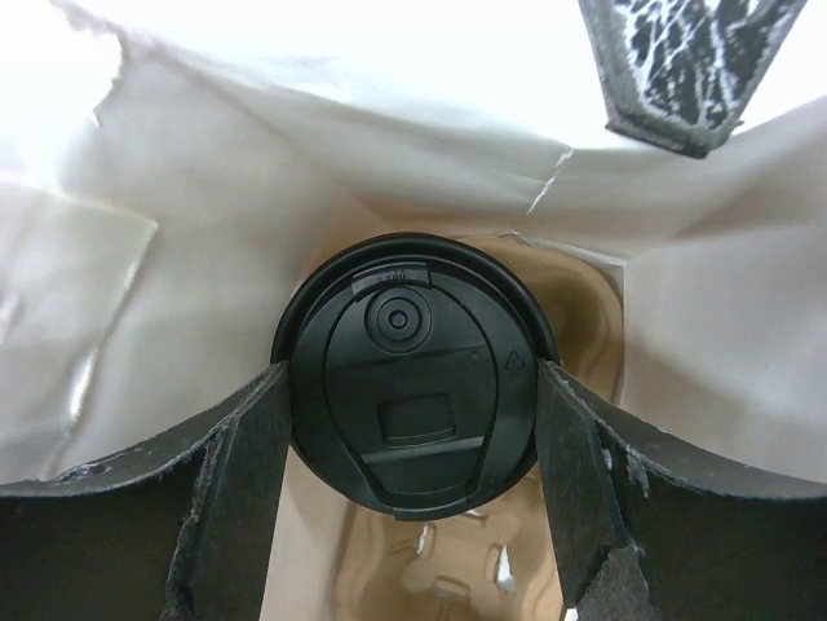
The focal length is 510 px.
Input: How wide is the black lid located at (411, 339) where the fingers would close on it?
[1] 0.035 m [2] 0.052 m [3] 0.115 m [4] 0.078 m
Output: 4
